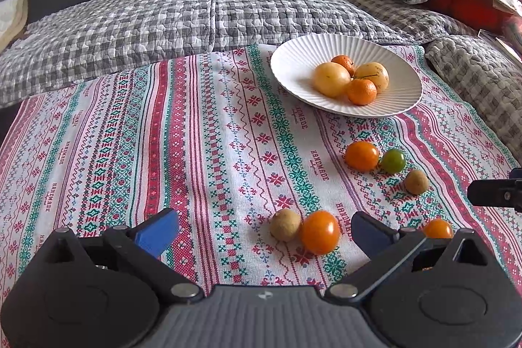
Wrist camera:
Question: Depth to the orange tomato @ <320, 233>, please.
Answer: About 20 centimeters from the camera.

Question: Report the depth value at the small tan fruit @ <283, 226>.
Answer: Close to 21 centimeters.

Question: Tell me the distance between the green tomato @ <392, 162> and the white ribbed plate @ <294, 61>.
Answer: About 20 centimeters.

